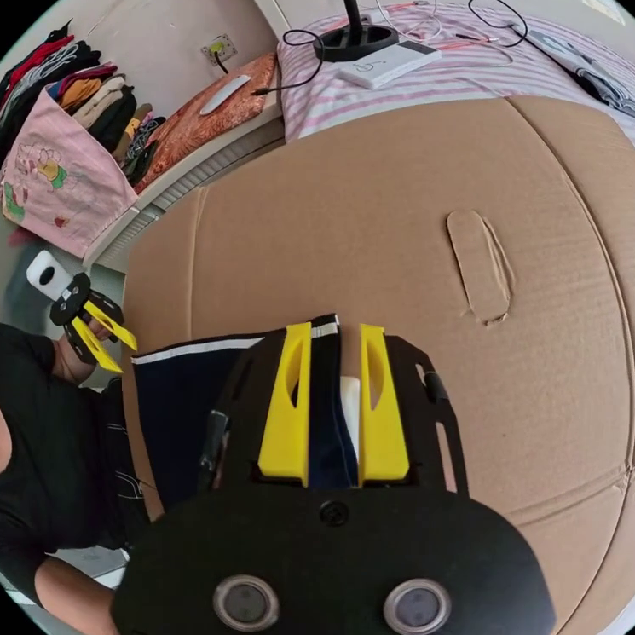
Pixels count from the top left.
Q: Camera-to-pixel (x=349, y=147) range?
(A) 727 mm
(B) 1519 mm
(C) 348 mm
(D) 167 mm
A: C
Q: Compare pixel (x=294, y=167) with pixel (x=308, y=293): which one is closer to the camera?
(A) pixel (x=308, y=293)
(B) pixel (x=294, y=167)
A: A
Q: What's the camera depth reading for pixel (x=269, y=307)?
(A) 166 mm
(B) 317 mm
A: B
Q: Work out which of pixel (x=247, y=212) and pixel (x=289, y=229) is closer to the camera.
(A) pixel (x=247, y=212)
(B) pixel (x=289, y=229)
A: B
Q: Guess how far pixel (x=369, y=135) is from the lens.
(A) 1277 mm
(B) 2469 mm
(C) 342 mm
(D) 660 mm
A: C
